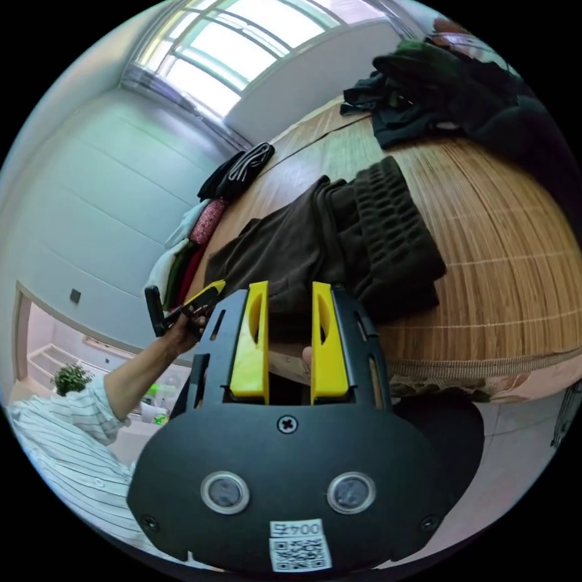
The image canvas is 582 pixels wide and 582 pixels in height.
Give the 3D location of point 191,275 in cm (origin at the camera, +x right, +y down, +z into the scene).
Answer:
(-59.0, -9.0, 93.7)

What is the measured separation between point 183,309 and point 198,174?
93.74 inches

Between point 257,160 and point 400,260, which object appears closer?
point 400,260

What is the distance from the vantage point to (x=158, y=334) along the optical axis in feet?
1.263

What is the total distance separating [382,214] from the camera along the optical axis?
0.163 metres

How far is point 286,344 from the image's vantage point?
27.4 cm

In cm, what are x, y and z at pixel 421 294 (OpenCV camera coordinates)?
(13.2, 0.3, 14.7)

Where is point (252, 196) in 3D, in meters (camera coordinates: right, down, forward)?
(-0.188, -0.462, 0.773)

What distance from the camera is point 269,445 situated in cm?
3.9

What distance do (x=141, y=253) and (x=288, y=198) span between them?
180.9cm

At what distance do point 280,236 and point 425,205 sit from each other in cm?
25.6

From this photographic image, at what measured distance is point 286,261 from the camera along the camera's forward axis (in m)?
0.285

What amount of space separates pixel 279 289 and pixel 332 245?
10.1cm

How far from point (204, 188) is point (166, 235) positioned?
970 mm

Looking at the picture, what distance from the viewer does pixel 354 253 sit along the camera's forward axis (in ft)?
0.642

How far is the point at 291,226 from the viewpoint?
0.952ft

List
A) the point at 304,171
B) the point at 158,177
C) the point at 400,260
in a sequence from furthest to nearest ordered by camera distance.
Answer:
1. the point at 158,177
2. the point at 304,171
3. the point at 400,260

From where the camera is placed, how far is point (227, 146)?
201.8cm

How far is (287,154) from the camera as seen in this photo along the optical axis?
2.457ft

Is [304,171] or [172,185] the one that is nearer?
[304,171]

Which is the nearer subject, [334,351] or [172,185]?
[334,351]

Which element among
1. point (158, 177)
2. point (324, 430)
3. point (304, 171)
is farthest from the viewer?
point (158, 177)

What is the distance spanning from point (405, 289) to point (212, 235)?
1.142 m
